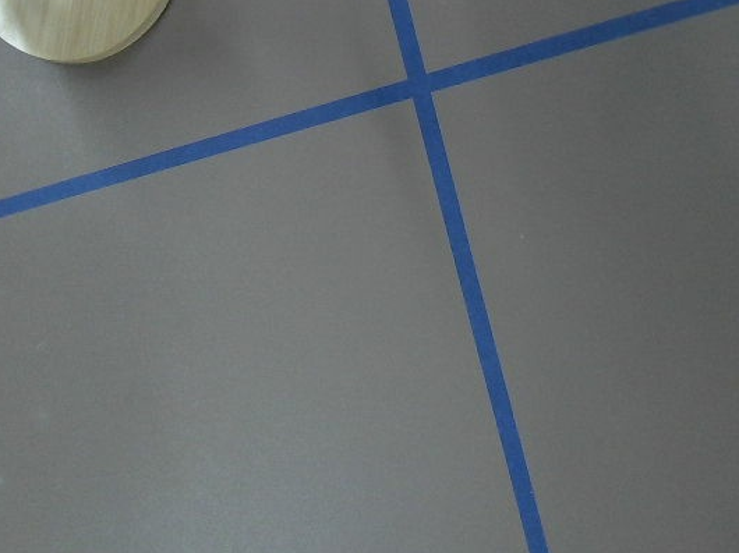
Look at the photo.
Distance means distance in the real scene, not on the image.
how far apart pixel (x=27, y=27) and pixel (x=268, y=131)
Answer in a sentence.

The direct distance between pixel (x=27, y=27) and pixel (x=268, y=131) works out to 146 millimeters.

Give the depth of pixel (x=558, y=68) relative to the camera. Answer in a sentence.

The range from the camera to pixel (x=558, y=68) is 327 millimeters.

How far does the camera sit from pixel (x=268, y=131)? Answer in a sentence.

The camera sees pixel (x=268, y=131) at a depth of 353 millimeters.

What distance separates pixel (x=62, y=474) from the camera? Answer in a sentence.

Pixel (x=62, y=474) is at a depth of 392 millimeters.

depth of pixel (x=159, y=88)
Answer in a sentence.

Seen from the camera, pixel (x=159, y=88) lies at a depth of 360 millimeters.

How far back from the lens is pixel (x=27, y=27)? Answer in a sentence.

The distance between the lens and pixel (x=27, y=27) is 358 millimeters.

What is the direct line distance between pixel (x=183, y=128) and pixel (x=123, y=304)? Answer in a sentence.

The distance from pixel (x=183, y=128) to pixel (x=123, y=304) is 106 millimeters.

